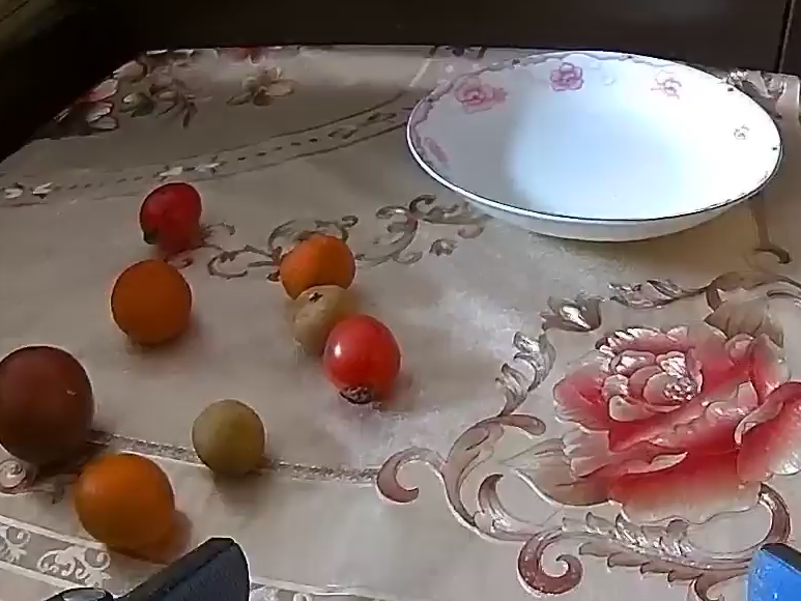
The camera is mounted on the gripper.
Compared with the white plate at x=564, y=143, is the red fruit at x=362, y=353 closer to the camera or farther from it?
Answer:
closer
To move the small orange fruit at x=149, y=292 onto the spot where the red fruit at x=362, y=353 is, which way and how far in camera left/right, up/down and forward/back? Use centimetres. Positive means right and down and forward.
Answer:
(9.5, 2.5, -2.0)
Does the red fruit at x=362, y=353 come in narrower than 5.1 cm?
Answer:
yes
